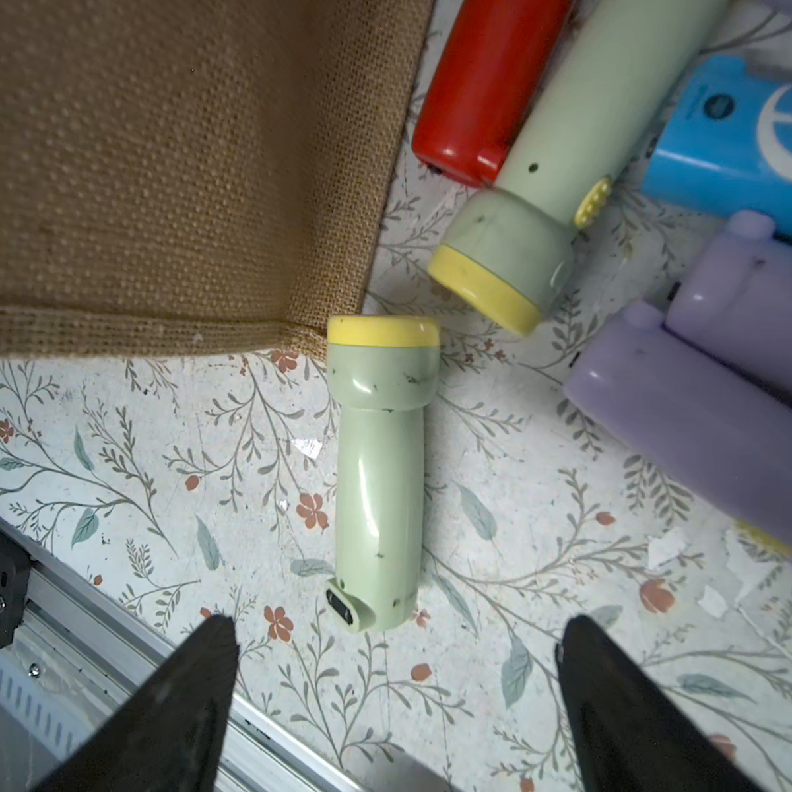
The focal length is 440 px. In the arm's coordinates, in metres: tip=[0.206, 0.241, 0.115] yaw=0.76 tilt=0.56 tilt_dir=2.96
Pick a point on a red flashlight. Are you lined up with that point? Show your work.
Red flashlight: at (503, 37)
Spot straight below the gripper: (488, 509)
Offset right in the image ≈ 0.011 m
Offset up in the image ≈ 0.161 m
Image right, in the arm's axes = (cos(yaw), sin(yaw)) = (cos(0.76), sin(0.76)) = (0.725, 0.689)
Image up, in the arm's axes = (-sin(yaw), cos(yaw)) = (-0.689, 0.725)
Move = offset right × image right + offset up × image up = 0.011 × (0.725, 0.689) + 0.161 × (-0.689, 0.725) = (-0.103, 0.124) m
New position = tip + move = (0.206, 0.241) + (-0.103, 0.124) = (0.103, 0.365) m
Length of the move = √((-0.103)² + 0.124²) = 0.161 m
Lined up (within 0.02 m)? 0.161 ≥ 0.02, so no
